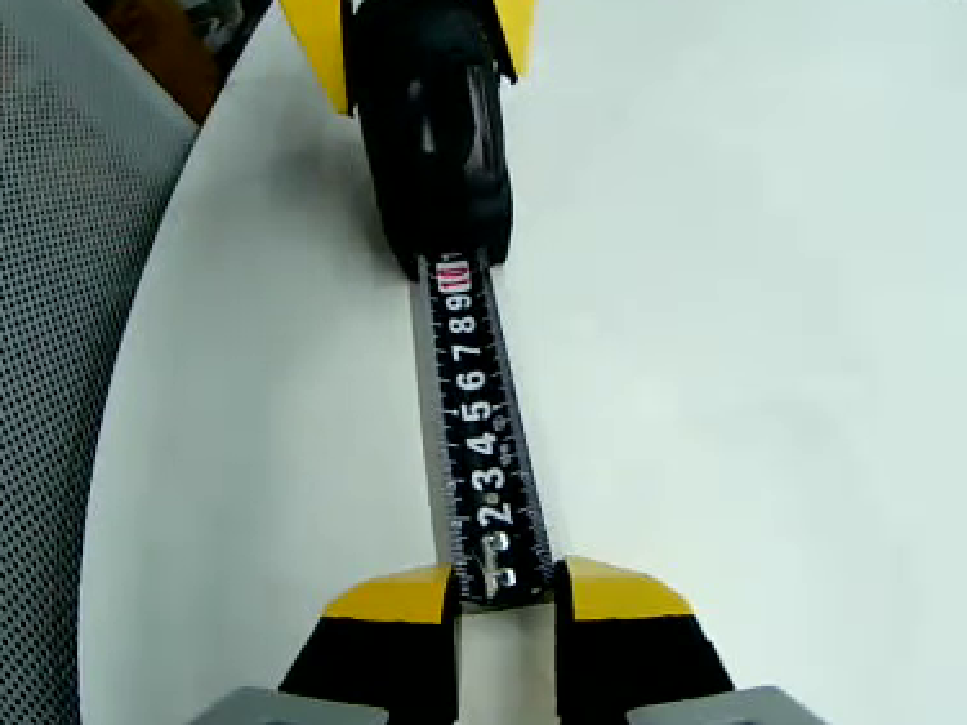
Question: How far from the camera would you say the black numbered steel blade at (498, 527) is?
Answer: Around 0.127 metres.

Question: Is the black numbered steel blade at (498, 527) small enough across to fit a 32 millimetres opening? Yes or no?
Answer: Yes.

